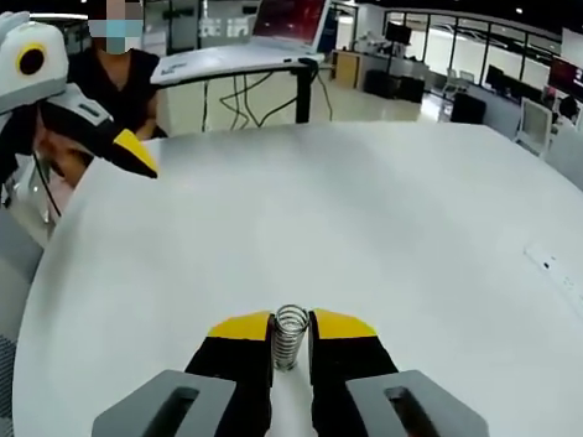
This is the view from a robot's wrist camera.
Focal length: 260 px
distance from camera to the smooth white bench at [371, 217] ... 289 millimetres
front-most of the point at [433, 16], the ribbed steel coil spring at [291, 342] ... the ribbed steel coil spring at [291, 342]
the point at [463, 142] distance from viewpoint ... 546 millimetres
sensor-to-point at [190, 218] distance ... 269 millimetres
